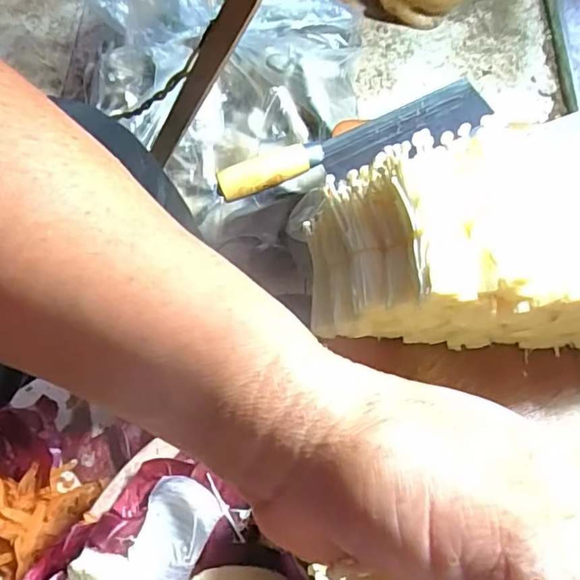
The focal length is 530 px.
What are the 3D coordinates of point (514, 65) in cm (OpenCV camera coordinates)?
(37.3, -37.2, 88.5)

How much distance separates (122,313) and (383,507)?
0.092 m

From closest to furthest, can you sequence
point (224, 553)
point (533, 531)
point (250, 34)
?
point (533, 531), point (224, 553), point (250, 34)

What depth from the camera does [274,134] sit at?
0.626m

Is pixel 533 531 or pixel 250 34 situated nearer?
pixel 533 531

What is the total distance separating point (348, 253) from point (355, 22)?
439mm

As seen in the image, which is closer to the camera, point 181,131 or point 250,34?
point 181,131

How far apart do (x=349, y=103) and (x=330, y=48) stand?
0.072 metres

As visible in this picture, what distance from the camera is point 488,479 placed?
129 millimetres

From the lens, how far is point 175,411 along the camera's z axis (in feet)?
0.535

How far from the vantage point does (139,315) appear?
0.160 meters

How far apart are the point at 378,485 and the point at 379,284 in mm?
228

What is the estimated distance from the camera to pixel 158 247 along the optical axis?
0.169 m

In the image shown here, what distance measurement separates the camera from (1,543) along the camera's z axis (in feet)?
1.972

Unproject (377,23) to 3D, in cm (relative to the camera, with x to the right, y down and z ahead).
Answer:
(14.7, -45.0, 90.1)

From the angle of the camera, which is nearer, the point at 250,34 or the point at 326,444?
the point at 326,444

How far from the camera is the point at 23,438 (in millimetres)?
636

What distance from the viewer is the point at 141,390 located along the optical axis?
0.167 meters

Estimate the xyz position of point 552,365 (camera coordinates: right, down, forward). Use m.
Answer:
(0.200, 0.057, 0.407)

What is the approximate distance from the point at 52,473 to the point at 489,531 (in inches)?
25.02

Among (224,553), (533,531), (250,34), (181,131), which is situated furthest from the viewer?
(250,34)

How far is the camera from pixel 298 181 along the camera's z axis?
62.6 centimetres

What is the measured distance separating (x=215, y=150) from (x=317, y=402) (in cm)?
55.8
